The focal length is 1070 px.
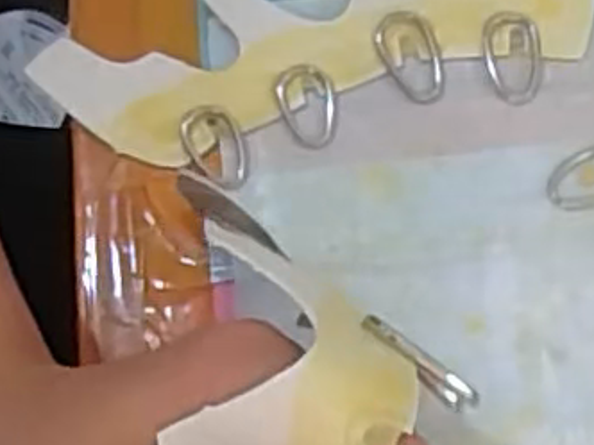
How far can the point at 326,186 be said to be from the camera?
0.36m

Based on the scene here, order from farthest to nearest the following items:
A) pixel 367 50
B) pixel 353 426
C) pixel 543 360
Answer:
pixel 367 50 → pixel 543 360 → pixel 353 426

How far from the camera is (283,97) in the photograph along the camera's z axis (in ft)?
1.23

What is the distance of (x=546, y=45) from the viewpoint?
37.3cm

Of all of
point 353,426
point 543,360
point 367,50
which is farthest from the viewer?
point 367,50

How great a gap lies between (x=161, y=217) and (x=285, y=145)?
0.05 metres

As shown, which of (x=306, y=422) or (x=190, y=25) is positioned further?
(x=190, y=25)

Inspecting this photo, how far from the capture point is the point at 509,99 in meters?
0.37

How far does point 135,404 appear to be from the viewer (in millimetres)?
242

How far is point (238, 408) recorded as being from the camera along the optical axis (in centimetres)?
23.4

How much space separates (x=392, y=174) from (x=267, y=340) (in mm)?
131

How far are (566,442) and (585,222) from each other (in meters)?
0.07

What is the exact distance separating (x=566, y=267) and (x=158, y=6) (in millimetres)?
170

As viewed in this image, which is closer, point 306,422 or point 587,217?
point 306,422

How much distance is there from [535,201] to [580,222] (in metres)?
0.02

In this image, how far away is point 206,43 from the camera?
0.38 meters

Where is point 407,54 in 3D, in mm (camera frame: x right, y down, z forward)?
(39, -60, 376)

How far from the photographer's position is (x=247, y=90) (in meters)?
0.37

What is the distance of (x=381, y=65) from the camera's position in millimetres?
376

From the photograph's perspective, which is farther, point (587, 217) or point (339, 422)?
point (587, 217)

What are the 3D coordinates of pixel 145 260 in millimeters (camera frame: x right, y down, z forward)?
(-50, 12, 361)

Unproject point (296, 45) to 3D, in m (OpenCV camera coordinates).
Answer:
(0.000, -0.062, 0.375)

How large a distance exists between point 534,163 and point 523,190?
11 millimetres
